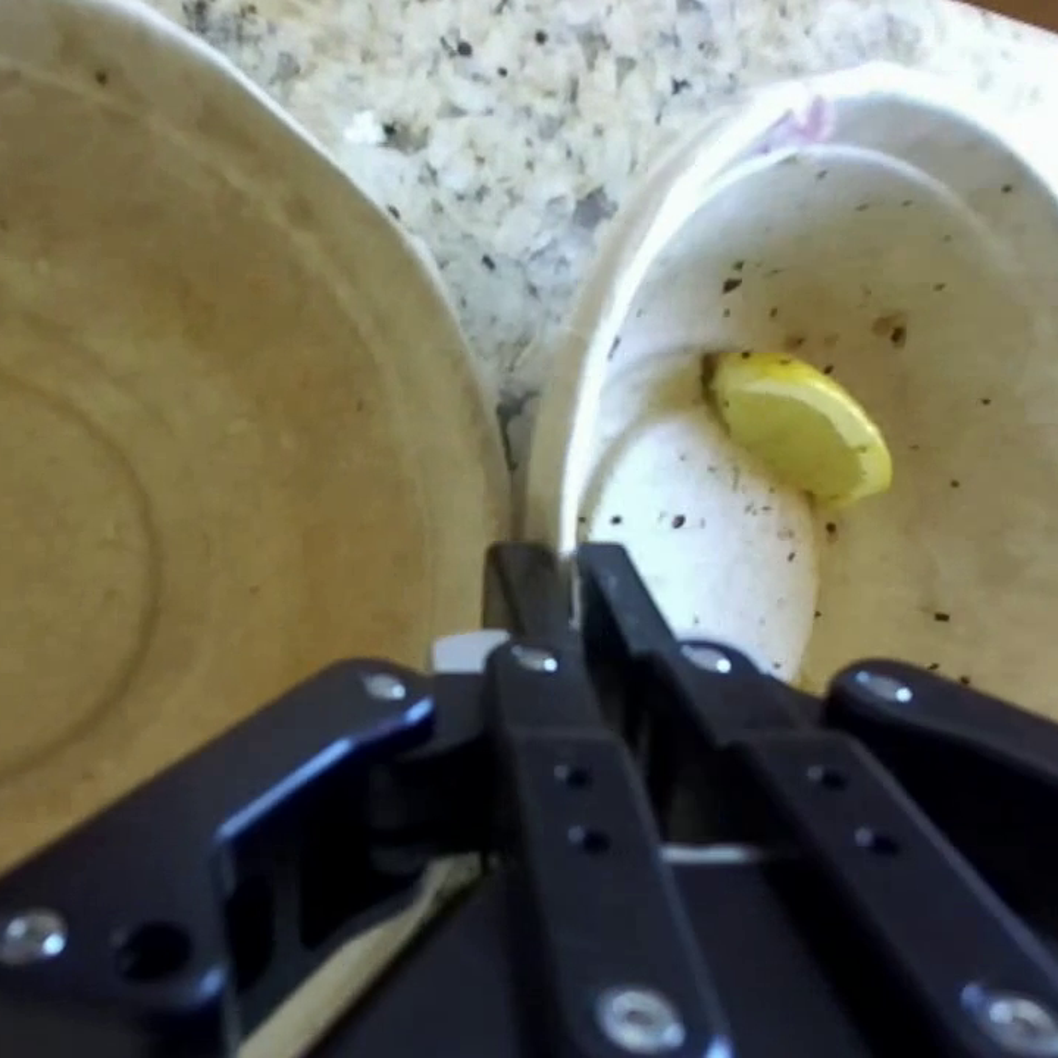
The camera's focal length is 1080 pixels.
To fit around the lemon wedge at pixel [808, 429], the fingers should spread 2.9 centimetres.
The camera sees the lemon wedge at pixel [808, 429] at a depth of 25.5 centimetres.
